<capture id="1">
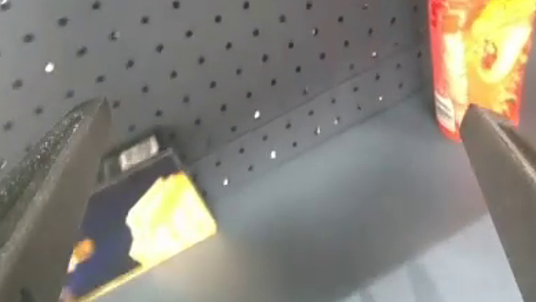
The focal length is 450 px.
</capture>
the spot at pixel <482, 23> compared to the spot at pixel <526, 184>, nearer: The spot at pixel <526, 184>.
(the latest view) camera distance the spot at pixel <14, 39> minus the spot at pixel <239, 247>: -4 inches.
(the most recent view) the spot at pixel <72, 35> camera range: 12 inches.
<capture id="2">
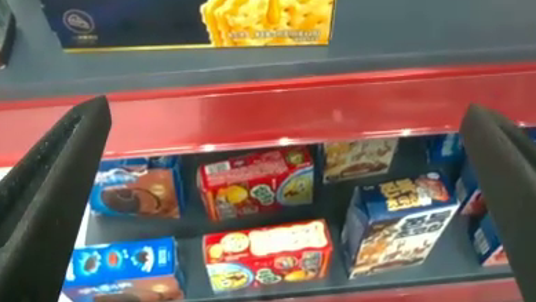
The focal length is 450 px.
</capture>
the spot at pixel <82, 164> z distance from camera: 4 inches.
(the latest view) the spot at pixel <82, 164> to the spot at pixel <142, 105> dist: 6 inches.
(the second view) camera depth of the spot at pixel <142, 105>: 10 inches.
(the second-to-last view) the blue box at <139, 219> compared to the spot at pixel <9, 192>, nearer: The spot at pixel <9, 192>.
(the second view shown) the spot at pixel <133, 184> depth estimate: 24 inches.
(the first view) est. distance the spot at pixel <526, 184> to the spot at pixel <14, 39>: 12 inches.
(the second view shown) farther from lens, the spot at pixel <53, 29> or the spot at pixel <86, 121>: The spot at pixel <53, 29>.
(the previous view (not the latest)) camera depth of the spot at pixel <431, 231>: 14 inches.
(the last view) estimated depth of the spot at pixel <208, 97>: 10 inches.
